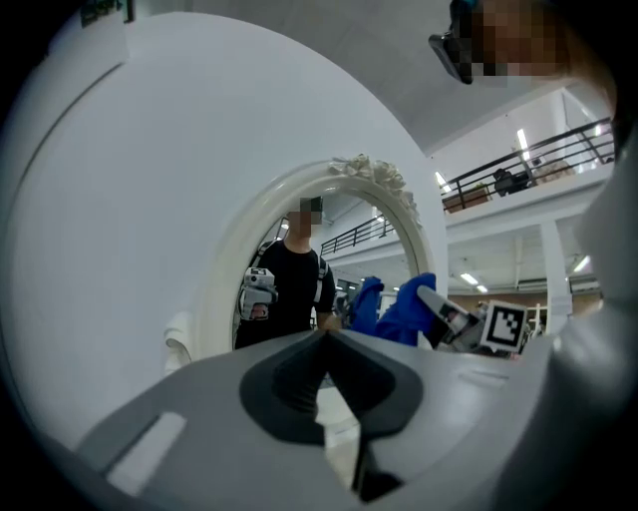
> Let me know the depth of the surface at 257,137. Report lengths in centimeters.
22.4 centimeters
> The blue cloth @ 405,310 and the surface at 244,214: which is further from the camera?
the blue cloth @ 405,310
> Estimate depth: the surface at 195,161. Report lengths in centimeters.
17.4 centimeters
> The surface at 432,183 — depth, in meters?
0.638 meters
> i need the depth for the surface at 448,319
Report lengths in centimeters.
18.6 centimeters
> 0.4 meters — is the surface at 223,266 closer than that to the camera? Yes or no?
yes
